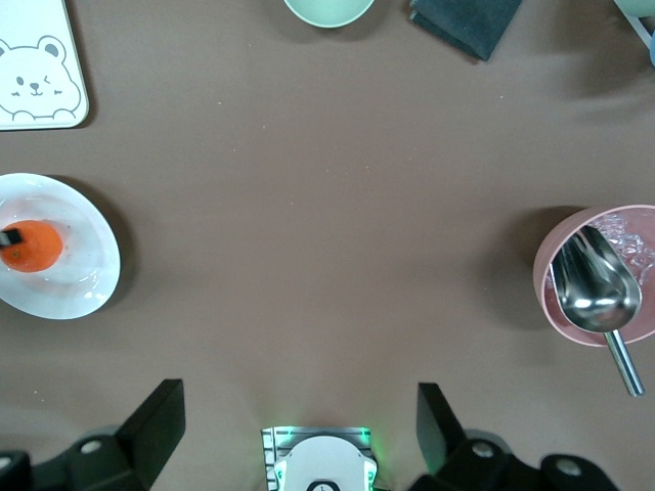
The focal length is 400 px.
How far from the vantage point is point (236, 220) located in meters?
0.58

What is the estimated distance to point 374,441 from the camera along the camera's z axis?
720 mm

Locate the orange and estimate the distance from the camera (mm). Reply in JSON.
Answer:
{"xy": [36, 248], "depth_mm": 544}

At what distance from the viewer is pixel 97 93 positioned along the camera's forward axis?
52.6 centimetres

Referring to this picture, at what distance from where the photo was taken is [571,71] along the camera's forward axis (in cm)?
50.4

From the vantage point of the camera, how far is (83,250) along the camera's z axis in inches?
23.57

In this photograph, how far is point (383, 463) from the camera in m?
0.74

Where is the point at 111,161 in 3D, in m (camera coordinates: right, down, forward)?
(-0.310, -0.122, 0.557)

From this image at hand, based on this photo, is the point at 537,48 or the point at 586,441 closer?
the point at 537,48

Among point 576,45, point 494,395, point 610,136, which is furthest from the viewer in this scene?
point 494,395

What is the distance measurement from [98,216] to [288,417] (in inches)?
17.94

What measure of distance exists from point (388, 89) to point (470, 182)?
0.17 meters

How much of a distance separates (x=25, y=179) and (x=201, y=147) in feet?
0.80

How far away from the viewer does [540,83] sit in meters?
0.51

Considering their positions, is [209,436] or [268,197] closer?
[268,197]

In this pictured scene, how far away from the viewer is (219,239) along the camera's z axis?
1.946 feet

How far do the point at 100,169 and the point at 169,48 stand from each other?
0.643 feet

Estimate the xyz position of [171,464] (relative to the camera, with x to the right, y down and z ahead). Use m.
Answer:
(-0.304, 0.418, 0.752)

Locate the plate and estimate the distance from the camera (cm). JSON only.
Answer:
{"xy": [77, 281], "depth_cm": 61.4}
